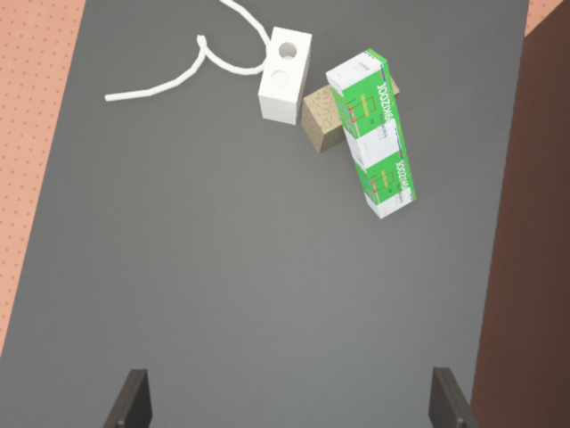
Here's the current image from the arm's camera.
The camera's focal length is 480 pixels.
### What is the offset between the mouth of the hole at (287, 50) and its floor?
Around 3.4 cm

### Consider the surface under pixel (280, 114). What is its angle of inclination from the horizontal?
Around 90 deg

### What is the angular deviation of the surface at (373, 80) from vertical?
Around 41 deg

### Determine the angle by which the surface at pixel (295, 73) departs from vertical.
Around 90 deg

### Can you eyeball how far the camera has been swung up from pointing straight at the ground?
Around 6 deg

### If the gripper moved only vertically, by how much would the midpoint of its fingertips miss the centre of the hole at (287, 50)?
Around 24.9 cm

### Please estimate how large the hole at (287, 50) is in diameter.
Around 1.9 cm

